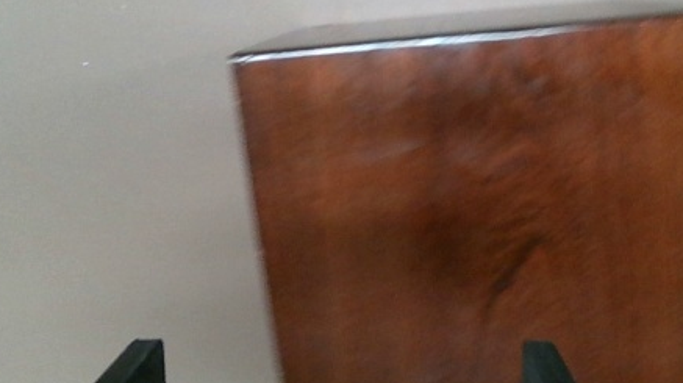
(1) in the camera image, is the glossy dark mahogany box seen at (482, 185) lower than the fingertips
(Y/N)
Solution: N
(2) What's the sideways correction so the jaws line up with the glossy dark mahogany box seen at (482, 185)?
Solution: 65 millimeters right
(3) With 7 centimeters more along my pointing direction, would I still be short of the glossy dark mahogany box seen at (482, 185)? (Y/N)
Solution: Y
